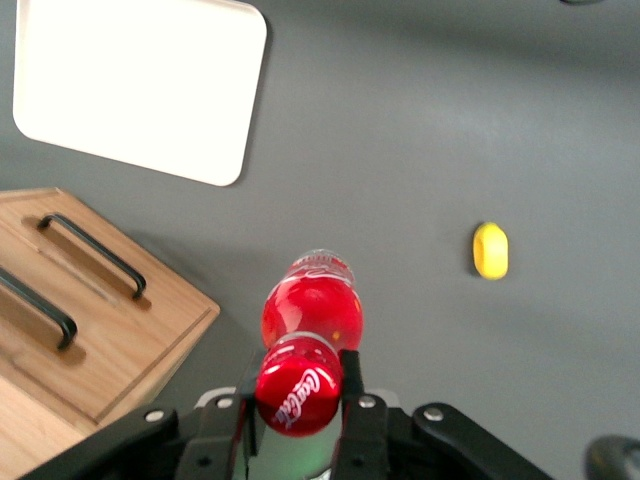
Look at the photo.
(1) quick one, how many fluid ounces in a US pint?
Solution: 16 fl oz
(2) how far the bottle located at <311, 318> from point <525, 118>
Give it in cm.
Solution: approx. 54.9 centimeters
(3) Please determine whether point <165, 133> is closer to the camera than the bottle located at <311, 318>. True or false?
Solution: false
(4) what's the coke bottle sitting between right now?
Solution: the black gripper fingers
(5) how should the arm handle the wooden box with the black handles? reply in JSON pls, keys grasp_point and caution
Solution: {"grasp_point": "one of the black bar handles", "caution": "pull gently and straight so the box doesn't shift"}
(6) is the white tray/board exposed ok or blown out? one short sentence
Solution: It's blown out, with almost no surface detail visible.
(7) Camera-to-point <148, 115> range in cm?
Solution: approx. 60.7 centimeters
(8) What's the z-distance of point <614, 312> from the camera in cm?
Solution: approx. 62.7 centimeters
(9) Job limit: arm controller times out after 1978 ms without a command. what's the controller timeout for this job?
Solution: 1978 ms
